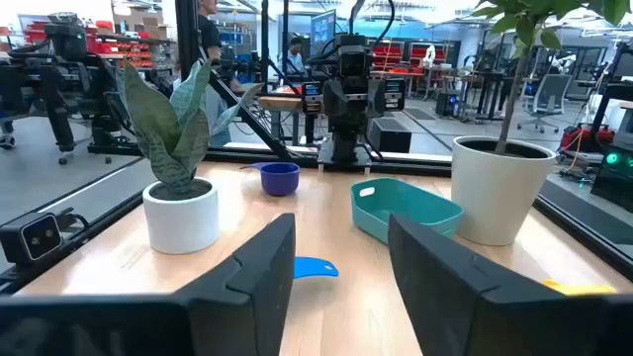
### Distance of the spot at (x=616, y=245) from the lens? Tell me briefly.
Maybe 44.3 centimetres.

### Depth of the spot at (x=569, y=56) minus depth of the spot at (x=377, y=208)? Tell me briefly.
by 404.1 centimetres

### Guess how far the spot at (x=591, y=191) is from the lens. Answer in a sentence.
Its depth is about 318.9 centimetres.

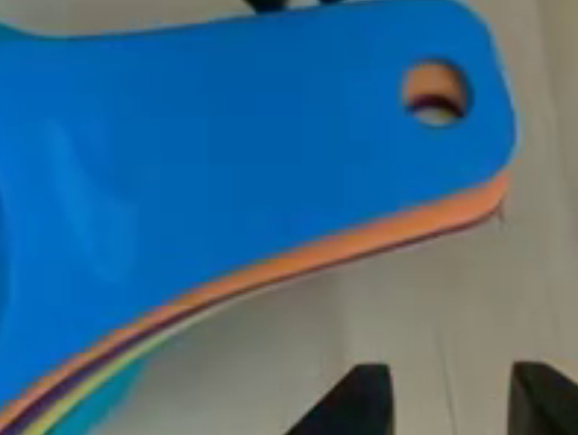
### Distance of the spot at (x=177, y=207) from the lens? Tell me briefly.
Maybe 13.8 centimetres.

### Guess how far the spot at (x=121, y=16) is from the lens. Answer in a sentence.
Its depth is about 20.0 centimetres.

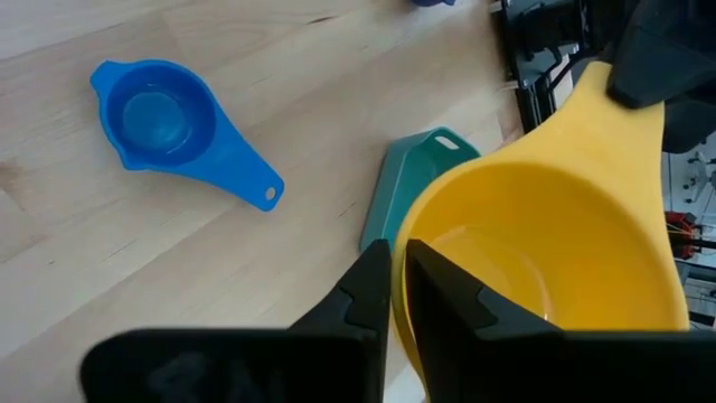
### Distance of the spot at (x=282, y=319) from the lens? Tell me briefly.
Maybe 32.0 centimetres.

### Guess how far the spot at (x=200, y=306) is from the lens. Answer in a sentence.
Its depth is about 27.3 centimetres.

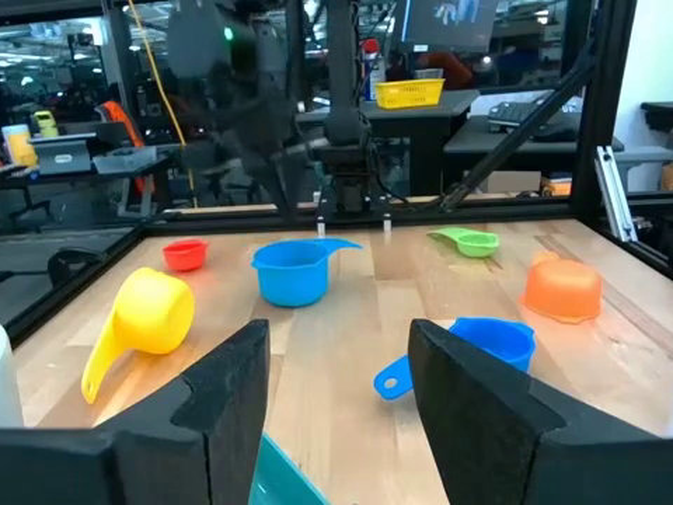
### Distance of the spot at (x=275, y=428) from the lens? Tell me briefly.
Maybe 34.0 centimetres.

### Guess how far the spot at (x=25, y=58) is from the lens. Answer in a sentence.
Its depth is about 317.9 centimetres.

